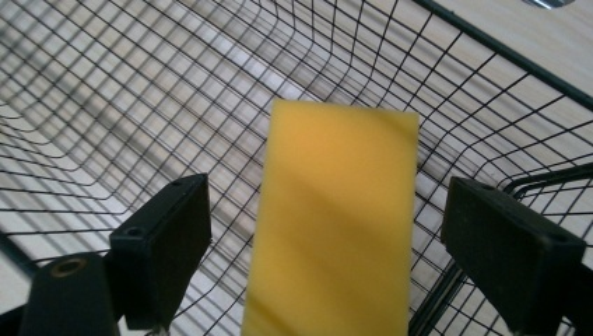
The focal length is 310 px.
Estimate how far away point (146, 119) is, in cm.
18.1
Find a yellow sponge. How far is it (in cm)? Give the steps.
Position in the image: (327, 283)
Opposite edges: (258, 217), (410, 225)
Apparent span = √((410 − 258)² + (225 − 217)²) = 152 px
Actual span ≈ 6.5 cm
Depth = focal length × actual span ÷ apparent span = 310 × 6.5 ÷ 152 = 13.3 cm
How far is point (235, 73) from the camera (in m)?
0.182
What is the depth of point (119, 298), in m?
0.063
